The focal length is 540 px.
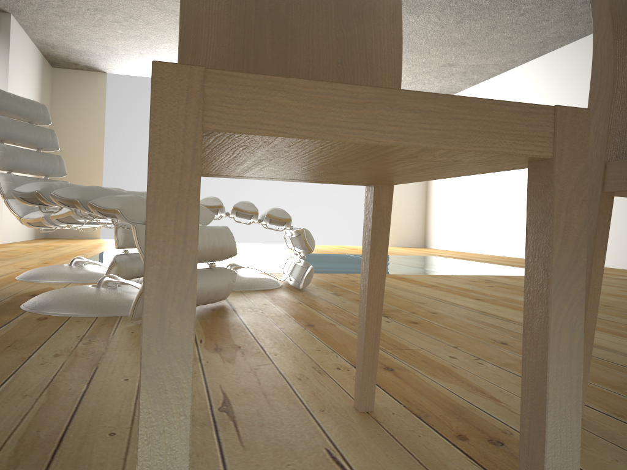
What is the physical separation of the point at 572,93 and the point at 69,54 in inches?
245

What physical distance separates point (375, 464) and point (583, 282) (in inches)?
15.0

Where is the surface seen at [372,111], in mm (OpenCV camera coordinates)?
(50, -91, 462)

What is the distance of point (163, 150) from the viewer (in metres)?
0.42

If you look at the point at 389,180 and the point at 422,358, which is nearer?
the point at 389,180

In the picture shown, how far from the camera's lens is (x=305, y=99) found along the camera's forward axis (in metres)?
0.45

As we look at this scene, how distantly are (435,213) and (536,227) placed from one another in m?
8.65

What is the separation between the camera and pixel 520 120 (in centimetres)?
50

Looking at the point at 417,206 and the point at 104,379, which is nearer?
the point at 104,379

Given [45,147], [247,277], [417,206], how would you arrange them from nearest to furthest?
[247,277]
[45,147]
[417,206]

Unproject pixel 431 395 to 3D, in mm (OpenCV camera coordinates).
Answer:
(227, 338, 1039)

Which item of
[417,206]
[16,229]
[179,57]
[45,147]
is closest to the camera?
[179,57]

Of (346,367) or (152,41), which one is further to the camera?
(152,41)

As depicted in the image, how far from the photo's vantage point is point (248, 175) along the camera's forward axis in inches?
32.2

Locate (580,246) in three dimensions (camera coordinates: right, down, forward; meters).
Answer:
(0.25, 0.03, 0.52)

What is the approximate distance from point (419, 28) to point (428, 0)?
2.31 ft

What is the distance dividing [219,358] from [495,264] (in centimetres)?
442

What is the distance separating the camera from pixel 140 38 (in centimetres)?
642

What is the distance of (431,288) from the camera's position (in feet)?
9.56

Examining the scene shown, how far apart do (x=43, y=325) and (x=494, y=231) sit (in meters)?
6.61

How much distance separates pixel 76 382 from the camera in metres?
1.04

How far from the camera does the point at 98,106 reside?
7.96 m

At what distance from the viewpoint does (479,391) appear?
1.07m
